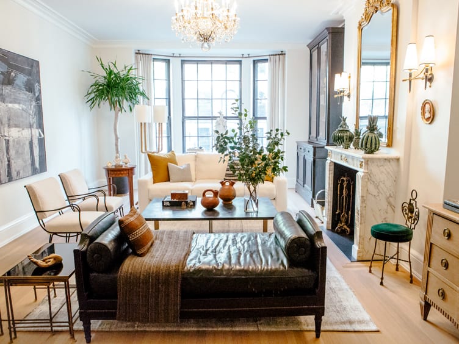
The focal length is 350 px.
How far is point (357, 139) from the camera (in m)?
4.074
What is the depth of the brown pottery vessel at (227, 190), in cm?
394.7
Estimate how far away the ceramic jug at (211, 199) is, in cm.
370.9
